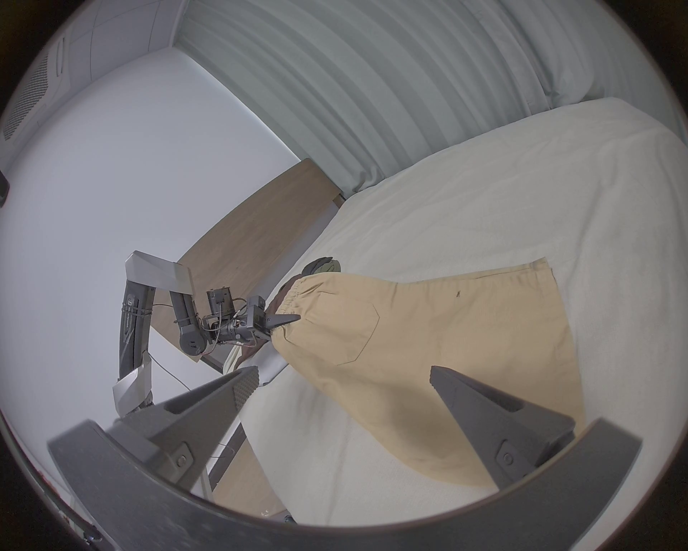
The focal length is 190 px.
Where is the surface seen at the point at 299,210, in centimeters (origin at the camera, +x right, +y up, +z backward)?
(-29.3, 45.0, -120.6)

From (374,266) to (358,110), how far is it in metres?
1.08

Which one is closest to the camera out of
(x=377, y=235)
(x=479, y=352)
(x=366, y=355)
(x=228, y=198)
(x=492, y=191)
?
(x=479, y=352)

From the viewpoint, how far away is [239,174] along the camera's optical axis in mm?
1032

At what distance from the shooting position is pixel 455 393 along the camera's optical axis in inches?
2.66

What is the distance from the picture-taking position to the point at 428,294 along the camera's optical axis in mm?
279

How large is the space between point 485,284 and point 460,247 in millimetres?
124

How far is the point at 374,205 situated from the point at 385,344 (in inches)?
30.37

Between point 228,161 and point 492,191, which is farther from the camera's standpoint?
point 228,161

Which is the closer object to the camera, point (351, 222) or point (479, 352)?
point (479, 352)

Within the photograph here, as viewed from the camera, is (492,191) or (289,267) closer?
(492,191)

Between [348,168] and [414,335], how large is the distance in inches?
51.75

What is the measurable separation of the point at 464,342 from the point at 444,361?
3.4 centimetres

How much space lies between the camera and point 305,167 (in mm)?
1277

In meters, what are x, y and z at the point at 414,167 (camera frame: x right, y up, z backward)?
(0.417, 0.639, -0.952)

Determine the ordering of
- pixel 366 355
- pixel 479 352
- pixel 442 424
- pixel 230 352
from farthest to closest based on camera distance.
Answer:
1. pixel 230 352
2. pixel 366 355
3. pixel 479 352
4. pixel 442 424

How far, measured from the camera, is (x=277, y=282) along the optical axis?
1061 mm

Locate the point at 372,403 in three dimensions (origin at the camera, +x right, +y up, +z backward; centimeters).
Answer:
(3.6, -15.5, -20.0)

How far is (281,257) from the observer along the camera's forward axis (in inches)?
43.06

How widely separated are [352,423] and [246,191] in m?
1.29

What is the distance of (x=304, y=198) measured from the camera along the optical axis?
48.83 inches

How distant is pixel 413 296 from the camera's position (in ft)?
0.97

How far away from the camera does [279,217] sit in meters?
1.11
